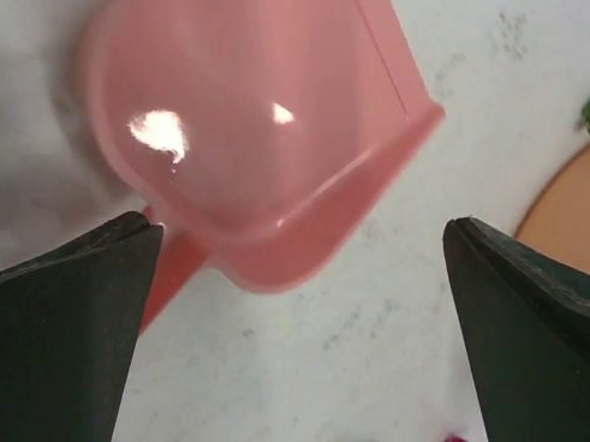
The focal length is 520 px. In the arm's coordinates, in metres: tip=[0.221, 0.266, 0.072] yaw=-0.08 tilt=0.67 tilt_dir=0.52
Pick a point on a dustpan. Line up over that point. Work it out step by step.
Dustpan: at (264, 112)
Going straight down, the gripper lands at: (210, 135)
Error right in the picture ~ 0.024 m
Error up in the picture ~ 0.004 m
Picture right, in the arm's axes = (cos(yaw), sin(yaw)) = (cos(-0.08), sin(-0.08)) = (0.997, -0.080)
Picture up, in the arm's axes = (-sin(yaw), cos(yaw)) = (0.080, 0.997)
Move = error right * picture right + error up * picture up = 0.024 * (0.997, -0.080) + 0.004 * (0.080, 0.997) = (0.024, 0.002) m
Goal = tip + move = (0.221, 0.266) + (0.024, 0.002) = (0.245, 0.268) m
Length of the move = sqrt(0.024**2 + 0.002**2) = 0.024 m
Lined up before the move (within 0.02 m)? 0.024 >= 0.02, so no
